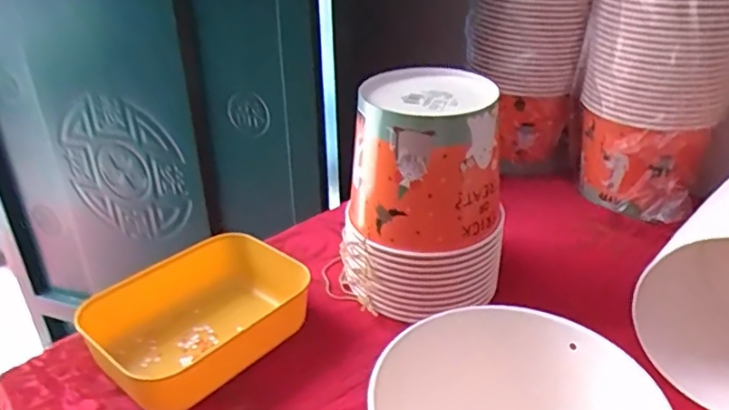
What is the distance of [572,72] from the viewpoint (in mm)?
784

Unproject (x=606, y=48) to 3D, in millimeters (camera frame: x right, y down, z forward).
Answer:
(289, -187, 683)

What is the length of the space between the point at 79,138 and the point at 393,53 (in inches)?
22.55

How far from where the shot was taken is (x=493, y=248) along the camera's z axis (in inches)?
23.16

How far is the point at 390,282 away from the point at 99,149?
678 millimetres

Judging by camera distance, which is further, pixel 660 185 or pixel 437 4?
pixel 437 4

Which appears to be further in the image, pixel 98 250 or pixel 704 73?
pixel 98 250

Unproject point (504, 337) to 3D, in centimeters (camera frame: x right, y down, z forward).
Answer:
(9.7, 9.2, 39.6)

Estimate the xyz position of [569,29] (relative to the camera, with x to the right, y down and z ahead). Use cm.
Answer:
(27.2, -23.2, 75.6)

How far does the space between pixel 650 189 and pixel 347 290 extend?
1.357 ft

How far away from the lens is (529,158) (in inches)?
33.82

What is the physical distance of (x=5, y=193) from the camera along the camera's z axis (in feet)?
3.641

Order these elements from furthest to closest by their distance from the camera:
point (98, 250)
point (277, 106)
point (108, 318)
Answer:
point (98, 250)
point (277, 106)
point (108, 318)

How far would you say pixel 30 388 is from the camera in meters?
0.513

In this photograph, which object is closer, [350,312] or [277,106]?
[350,312]

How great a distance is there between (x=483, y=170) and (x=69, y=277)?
1099mm

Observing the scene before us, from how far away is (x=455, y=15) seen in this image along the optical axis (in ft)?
3.748

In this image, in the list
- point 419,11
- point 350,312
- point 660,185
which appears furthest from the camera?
point 419,11

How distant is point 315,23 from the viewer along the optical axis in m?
0.724

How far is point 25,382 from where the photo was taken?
521 mm

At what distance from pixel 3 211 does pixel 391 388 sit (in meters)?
1.053

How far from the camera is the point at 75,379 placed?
51.7 cm

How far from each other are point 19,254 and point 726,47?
4.348 ft
